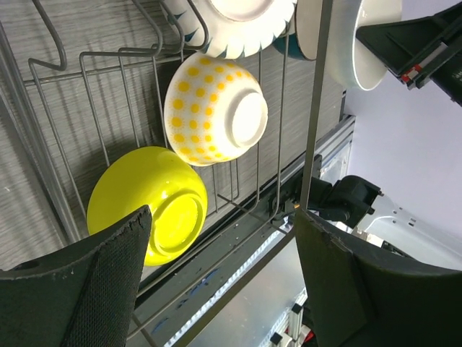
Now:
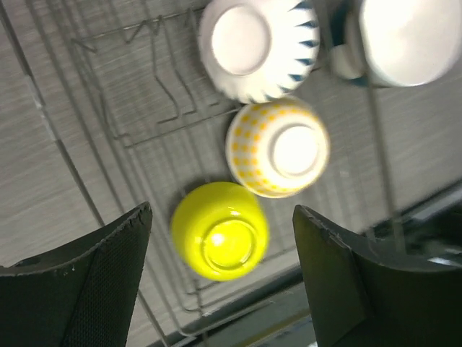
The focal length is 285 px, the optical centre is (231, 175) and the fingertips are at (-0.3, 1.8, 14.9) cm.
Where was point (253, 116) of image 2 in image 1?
[204, 71]
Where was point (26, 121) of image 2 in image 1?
out of view
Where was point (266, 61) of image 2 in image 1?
[264, 12]
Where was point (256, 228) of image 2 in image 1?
[203, 201]
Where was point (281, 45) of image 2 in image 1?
out of view
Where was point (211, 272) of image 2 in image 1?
[158, 257]
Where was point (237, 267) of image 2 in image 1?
[182, 246]
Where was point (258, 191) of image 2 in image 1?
[190, 158]
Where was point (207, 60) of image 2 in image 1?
out of view
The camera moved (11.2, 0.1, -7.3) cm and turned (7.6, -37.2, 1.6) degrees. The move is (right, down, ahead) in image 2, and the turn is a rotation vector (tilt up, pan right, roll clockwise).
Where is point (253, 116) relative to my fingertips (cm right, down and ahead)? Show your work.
In image 1: (204, 71)
Lens distortion: small
Corrected for the turn = (204, 71) rotated by (-7.6, 37.2, -1.6) degrees = (402, 98)
Disparity in x = 402 − 253 = 149 px
Pixels from centre = 402 − 231 = 171 px
Depth = (focal length × move right − pixels from centre × move ahead) / disparity = (285 × 11.2 − 171 × (-7.3)) / 149 = (3192 − (-1248.3)) / 149 = 4440.3 / 149 = 29.8 cm
Right of the camera = (x − centre x) × depth / focal length = (253 − 231) × 29.8 / 285 = 2.3 cm
Down from the camera = (y − centre y) × depth / focal length = (116 − 175) × 29.8 / 285 = -6.2 cm
From the fingertips = (right, down, depth) − fingertips = (2.3, -6.2, 29.8) − (-0.3, 1.8, 14.9) = (2.6, -8.0, 14.9) cm
Between the fingers? no
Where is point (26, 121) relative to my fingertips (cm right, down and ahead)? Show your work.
In image 1: out of view, so can't triangulate
Estimated depth ≈ 28.8 cm
Right of the camera ≈ -21.1 cm
Down from the camera ≈ -5.5 cm
From the fingertips = (right, down, depth) − fingertips = (-21.1, -5.5, 28.8) − (-0.3, 1.8, 14.9) = (-20.8, -7.3, 13.9) cm
Between the fingers? no
